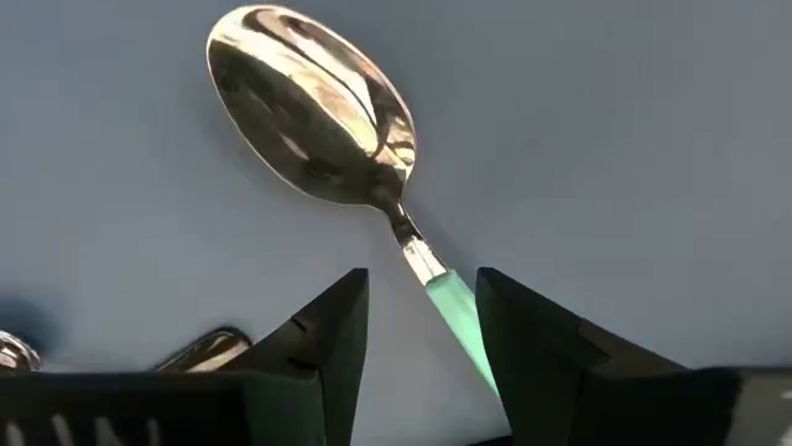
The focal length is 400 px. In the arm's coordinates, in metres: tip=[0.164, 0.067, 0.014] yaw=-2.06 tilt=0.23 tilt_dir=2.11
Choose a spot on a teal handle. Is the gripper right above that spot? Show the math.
Teal handle: pixel (452, 304)
Going straight down, the gripper lands at: (435, 243)
Gap right in the picture ~ 0.007 m
Gap up in the picture ~ -0.021 m
Picture right, in the arm's axes = (cos(yaw), sin(yaw)) = (cos(-2.06), sin(-2.06)) = (-0.470, -0.883)
Picture up, in the arm's axes = (-sin(yaw), cos(yaw)) = (0.883, -0.470)
Move = gap right * picture right + gap up * picture up = 0.007 * (-0.470, -0.883) + (-0.021) * (0.883, -0.470) = (-0.022, 0.004) m
Target = tip + move = (0.164, 0.067) + (-0.022, 0.004) = (0.142, 0.071) m
Length of the move = sqrt((-0.022)**2 + 0.004**2) = 0.022 m
Lined up (within 0.02 m)? 0.022 >= 0.02, so no
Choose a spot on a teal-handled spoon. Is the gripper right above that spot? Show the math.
Teal-handled spoon: pixel (316, 105)
Going straight down, the gripper lands at: (435, 243)
Gap right in the picture ~ -0.033 m
Gap up in the picture ~ 0.043 m
Picture right, in the arm's axes = (cos(yaw), sin(yaw)) = (cos(-2.06), sin(-2.06)) = (-0.470, -0.883)
Picture up, in the arm's axes = (-sin(yaw), cos(yaw)) = (0.883, -0.470)
Move = gap right * picture right + gap up * picture up = -0.033 * (-0.470, -0.883) + 0.043 * (0.883, -0.470) = (0.053, 0.009) m
Target = tip + move = (0.164, 0.067) + (0.053, 0.009) = (0.217, 0.076) m
Length of the move = sqrt(0.053**2 + 0.009**2) = 0.054 m
Lined up (within 0.02 m)? 0.054 >= 0.02, so no
